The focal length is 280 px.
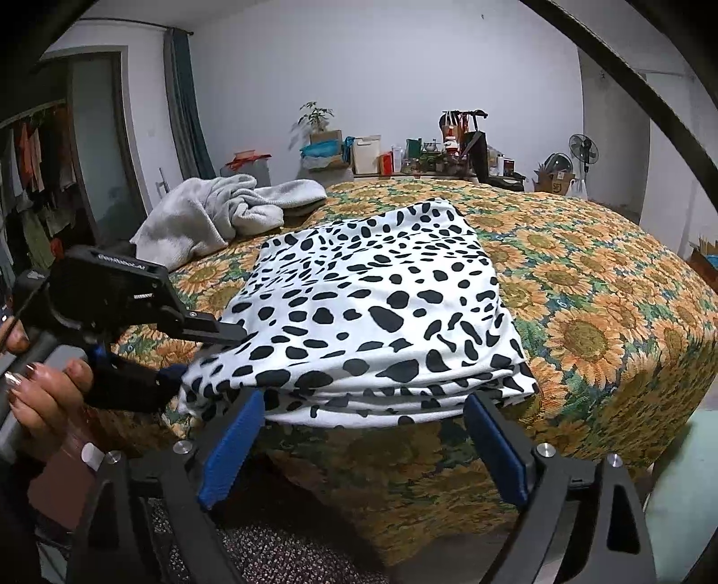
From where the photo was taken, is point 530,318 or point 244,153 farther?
point 244,153

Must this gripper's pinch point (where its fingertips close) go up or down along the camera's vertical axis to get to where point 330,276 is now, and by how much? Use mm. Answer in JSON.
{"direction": "up", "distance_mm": 63}

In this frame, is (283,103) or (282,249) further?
(283,103)

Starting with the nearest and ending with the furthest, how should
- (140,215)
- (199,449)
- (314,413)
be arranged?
(199,449)
(314,413)
(140,215)

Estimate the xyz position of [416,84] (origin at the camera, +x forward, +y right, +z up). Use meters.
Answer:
(1.799, 0.506, 2.042)

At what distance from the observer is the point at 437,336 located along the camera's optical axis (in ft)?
0.494

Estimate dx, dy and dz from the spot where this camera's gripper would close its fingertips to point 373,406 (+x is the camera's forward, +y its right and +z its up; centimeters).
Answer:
(0.7, 0.6, -1.2)

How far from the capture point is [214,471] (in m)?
0.065

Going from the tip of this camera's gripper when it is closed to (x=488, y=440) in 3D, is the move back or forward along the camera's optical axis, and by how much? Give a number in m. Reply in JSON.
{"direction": "back", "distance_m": 0.042}

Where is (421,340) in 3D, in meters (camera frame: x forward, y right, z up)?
(0.148, 0.033, -0.016)

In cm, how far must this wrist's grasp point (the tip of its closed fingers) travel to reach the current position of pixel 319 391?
2.2

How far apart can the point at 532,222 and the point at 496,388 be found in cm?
36.1

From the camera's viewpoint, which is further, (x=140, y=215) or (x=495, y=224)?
(x=140, y=215)

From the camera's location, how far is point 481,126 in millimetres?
2014

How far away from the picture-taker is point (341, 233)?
0.265 meters

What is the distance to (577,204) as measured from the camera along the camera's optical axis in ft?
1.628

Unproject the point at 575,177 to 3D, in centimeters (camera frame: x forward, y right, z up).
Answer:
(207.9, 239.7, 149.7)

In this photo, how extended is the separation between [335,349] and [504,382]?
0.329ft

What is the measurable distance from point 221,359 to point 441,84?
109.49 inches

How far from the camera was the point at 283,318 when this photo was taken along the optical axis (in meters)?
0.168

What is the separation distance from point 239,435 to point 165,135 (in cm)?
299.4

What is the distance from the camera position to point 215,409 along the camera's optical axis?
0.140 metres

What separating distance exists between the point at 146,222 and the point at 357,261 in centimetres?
39.1

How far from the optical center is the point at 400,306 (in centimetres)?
16.5

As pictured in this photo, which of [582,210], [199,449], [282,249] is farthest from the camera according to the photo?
[582,210]

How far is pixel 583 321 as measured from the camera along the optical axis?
0.619 feet

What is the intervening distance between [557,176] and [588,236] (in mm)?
2749
